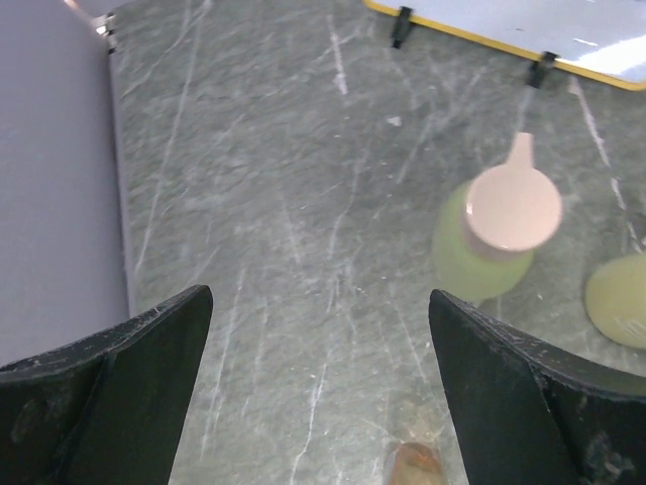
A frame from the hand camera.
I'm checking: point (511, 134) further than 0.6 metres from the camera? No
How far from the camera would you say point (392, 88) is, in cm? 42.7 centimetres
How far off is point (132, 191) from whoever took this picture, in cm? 46.9 centimetres
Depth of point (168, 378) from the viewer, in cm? 10.9 centimetres
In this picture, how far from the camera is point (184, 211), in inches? 17.7 inches
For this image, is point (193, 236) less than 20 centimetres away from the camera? No
